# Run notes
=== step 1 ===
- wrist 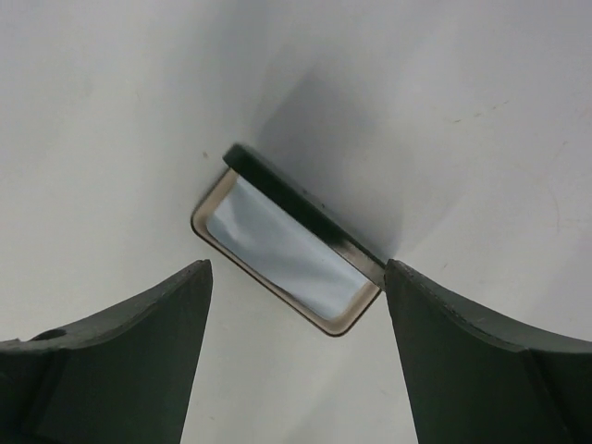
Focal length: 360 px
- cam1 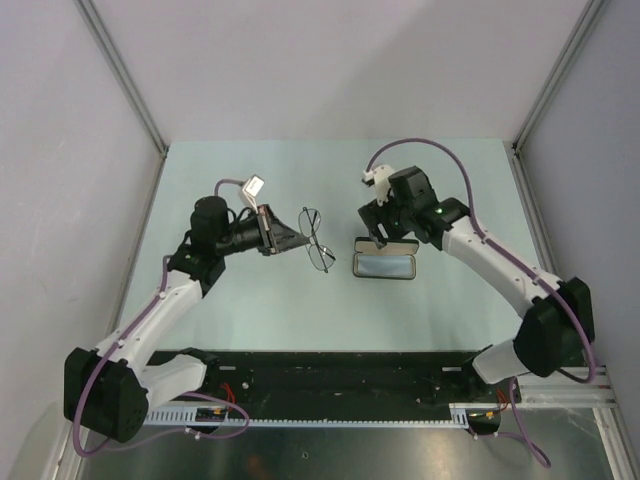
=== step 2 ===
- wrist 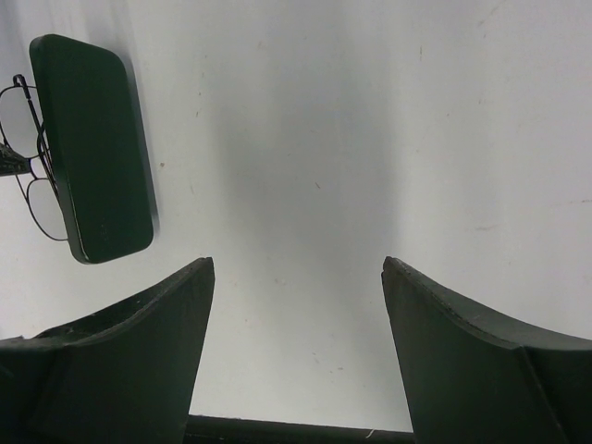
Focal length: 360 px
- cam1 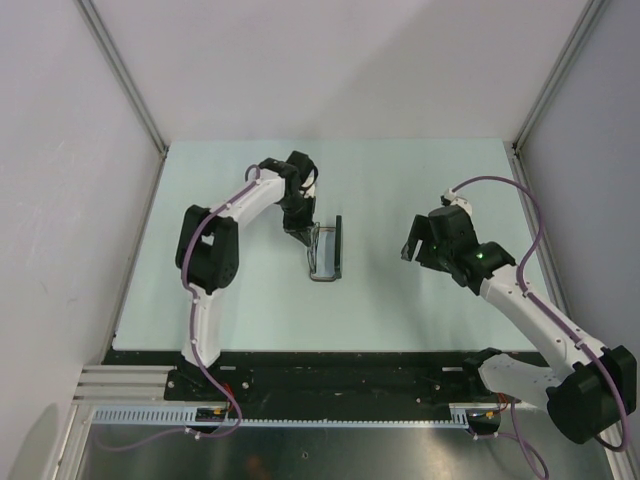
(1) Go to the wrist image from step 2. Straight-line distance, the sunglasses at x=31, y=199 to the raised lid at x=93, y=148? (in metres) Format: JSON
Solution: {"estimate_m": 0.176}
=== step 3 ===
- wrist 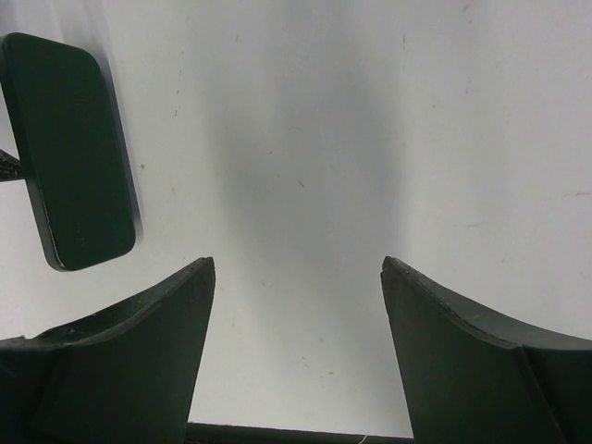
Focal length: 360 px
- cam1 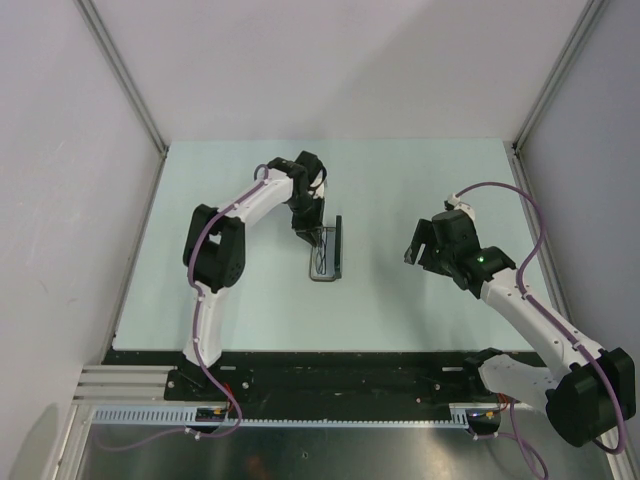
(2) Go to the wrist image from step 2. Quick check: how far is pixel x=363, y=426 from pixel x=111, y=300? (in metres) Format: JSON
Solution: {"estimate_m": 0.273}
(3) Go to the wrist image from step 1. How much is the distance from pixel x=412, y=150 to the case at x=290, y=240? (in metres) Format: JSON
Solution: {"estimate_m": 0.128}
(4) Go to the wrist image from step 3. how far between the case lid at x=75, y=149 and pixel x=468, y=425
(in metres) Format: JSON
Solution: {"estimate_m": 0.292}
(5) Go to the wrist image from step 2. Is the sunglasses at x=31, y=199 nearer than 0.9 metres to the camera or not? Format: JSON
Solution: {"estimate": true}
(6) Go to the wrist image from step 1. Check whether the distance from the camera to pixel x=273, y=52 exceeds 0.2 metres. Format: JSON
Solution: {"estimate": true}
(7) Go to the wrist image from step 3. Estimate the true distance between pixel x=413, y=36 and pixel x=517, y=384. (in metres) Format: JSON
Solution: {"estimate_m": 0.229}
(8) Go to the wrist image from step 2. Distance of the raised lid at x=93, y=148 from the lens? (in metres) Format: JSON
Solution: {"estimate_m": 0.268}
